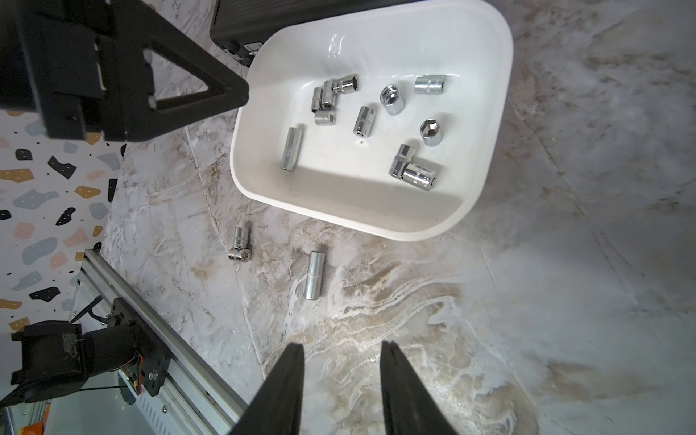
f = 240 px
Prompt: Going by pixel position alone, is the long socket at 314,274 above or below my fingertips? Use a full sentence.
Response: In the photo, the long socket at 314,274 is above the fingertips.

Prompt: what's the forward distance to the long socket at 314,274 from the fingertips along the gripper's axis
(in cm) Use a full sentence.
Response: Measured along the approach axis, the fingertips are short of the long socket at 314,274 by 14.6 cm.

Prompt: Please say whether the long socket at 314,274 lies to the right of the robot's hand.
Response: no

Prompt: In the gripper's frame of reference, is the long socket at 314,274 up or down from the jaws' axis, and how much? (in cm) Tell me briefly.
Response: The gripper should go 8.2 cm down.

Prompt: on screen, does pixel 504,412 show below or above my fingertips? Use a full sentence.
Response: Pixel 504,412 appears below the fingertips in the photo.

